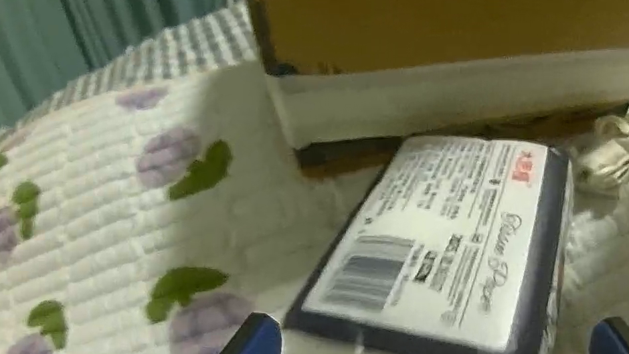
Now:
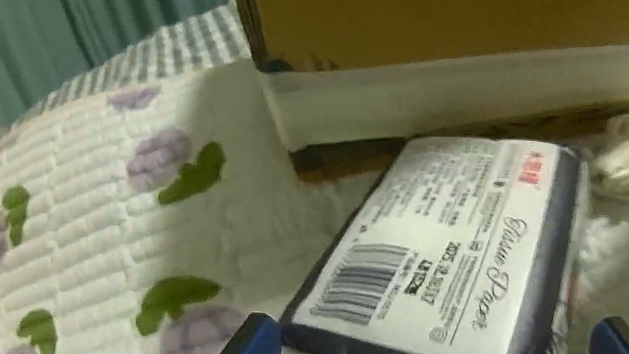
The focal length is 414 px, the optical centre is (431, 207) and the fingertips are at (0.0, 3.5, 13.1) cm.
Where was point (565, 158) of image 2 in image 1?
[552, 158]
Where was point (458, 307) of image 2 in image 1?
[464, 293]
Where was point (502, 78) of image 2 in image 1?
[495, 82]
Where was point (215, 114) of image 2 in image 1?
[222, 114]
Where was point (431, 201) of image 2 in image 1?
[432, 195]
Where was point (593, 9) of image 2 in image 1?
[580, 17]
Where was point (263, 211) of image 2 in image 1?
[269, 206]
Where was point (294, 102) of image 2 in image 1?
[299, 104]
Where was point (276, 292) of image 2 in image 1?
[282, 280]
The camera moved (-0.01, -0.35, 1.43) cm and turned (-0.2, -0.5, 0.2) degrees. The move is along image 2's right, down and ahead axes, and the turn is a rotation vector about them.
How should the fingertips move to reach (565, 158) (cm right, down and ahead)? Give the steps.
Same point in image 1: (552, 158)
Lens distortion: small
Corrected for the turn = (552, 158) rotated by (0.2, 0.5, -0.2) degrees = (556, 156)
Disparity in x = 556 - 565 = -9 px, too small to triangulate
Depth ≈ 15.3 cm
Right of the camera ≈ 5.1 cm
Down from the camera ≈ -1.9 cm
Offset = (right, down, depth) - fingertips = (5.1, -1.9, 15.3) - (0.0, 3.5, 13.1) = (5.1, -5.4, 2.2) cm
Between the fingers? no
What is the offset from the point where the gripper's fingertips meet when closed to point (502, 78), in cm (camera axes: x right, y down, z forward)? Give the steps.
Same point in image 1: (495, 82)
Lens distortion: small
Corrected for the turn = (495, 82) rotated by (0.2, 0.5, -0.2) degrees = (498, 80)
Disparity in x = 498 - 502 = -4 px, too small to triangulate
Depth ≈ 17.9 cm
Right of the camera ≈ 3.2 cm
Down from the camera ≈ -5.8 cm
Offset = (right, down, depth) - fingertips = (3.2, -5.8, 17.9) - (0.0, 3.5, 13.1) = (3.2, -9.3, 4.8) cm
Between the fingers? no
